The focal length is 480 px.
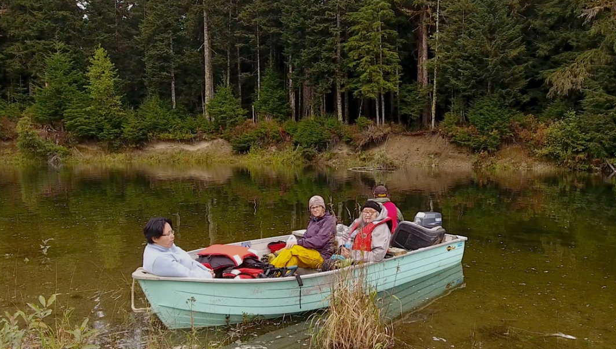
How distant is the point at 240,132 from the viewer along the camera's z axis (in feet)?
113

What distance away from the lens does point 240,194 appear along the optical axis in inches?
709

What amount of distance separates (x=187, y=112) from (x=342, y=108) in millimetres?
12765

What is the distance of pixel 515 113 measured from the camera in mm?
28299

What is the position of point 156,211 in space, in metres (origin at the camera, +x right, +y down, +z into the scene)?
(-4.65, 1.12, 14.65)

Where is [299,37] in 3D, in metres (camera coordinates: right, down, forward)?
(-0.59, -9.55, 33.78)

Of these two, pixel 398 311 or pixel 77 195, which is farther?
pixel 77 195

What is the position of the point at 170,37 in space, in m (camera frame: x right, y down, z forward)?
(-10.64, -10.55, 37.19)

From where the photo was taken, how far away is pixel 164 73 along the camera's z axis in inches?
1451

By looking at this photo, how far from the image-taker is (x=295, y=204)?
1563 cm

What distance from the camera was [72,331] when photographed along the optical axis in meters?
4.14

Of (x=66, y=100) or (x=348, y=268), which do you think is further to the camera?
(x=66, y=100)

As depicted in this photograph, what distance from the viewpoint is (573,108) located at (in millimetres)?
27384

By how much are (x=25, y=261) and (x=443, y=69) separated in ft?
86.2

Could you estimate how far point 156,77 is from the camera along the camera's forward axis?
3728 centimetres

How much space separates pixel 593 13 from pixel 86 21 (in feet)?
126

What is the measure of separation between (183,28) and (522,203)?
32580 mm

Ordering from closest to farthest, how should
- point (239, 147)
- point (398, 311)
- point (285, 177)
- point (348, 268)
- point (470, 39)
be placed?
point (348, 268) < point (398, 311) < point (285, 177) < point (470, 39) < point (239, 147)

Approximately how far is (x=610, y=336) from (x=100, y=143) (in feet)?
116

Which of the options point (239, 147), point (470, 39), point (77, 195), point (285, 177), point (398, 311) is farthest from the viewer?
point (239, 147)

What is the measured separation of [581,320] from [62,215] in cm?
1304

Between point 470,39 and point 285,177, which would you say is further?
point 470,39

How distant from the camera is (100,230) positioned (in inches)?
467
